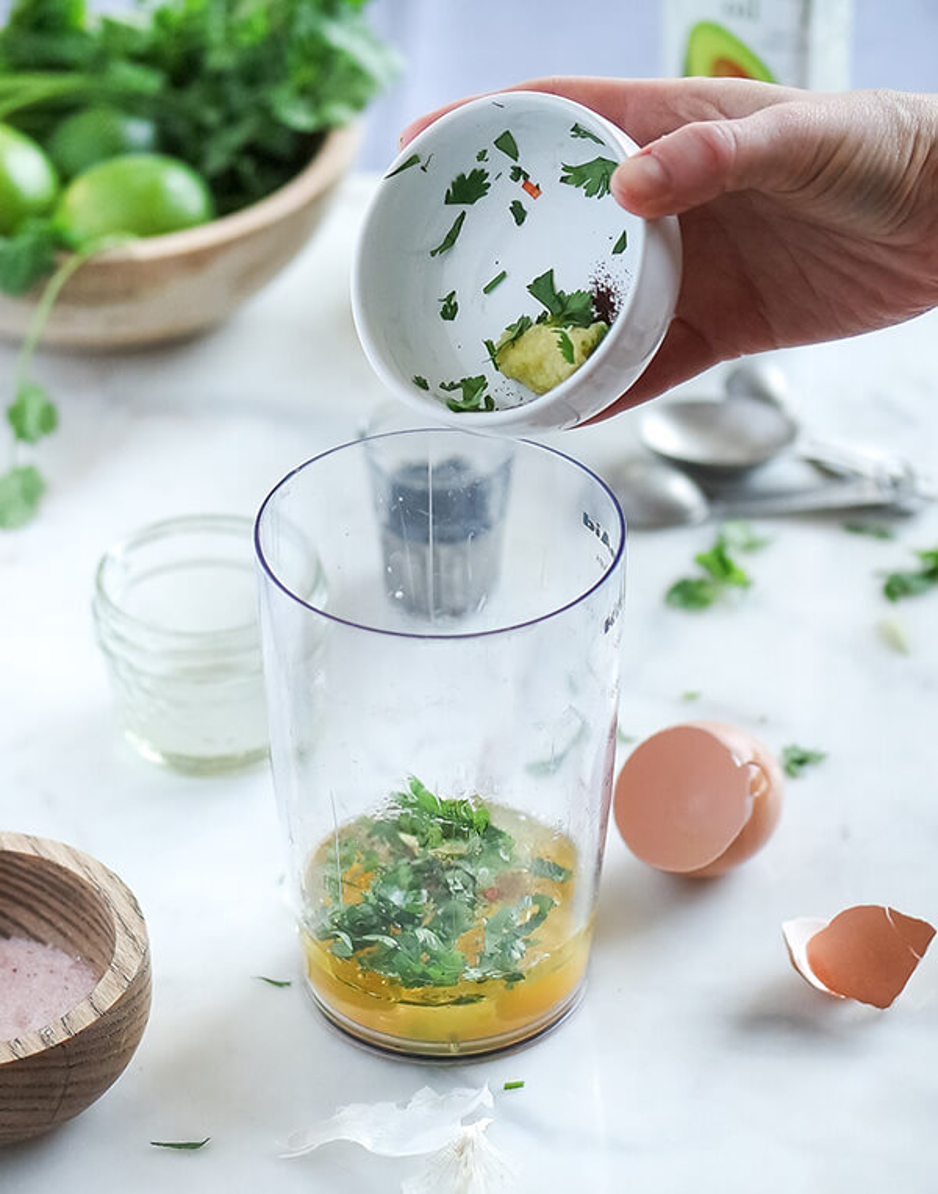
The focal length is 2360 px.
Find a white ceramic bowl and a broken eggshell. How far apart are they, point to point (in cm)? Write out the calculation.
White ceramic bowl: at (511, 250), depth ≈ 58.1 cm
Broken eggshell: at (698, 799), depth ≈ 62.0 cm
Difference in the image plane ≈ 14.7 cm
Depth difference = 62.0 - 58.1 = 3.9 cm
Total distance = √(difference in the image plane² + depth difference²) = √(14.7² + 3.9²) = 15.2 cm
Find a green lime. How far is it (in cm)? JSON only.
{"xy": [133, 199], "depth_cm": 83.0}
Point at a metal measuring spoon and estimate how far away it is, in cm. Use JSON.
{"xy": [693, 507], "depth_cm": 77.8}
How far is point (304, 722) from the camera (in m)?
0.576
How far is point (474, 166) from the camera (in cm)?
57.7
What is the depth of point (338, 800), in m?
0.585
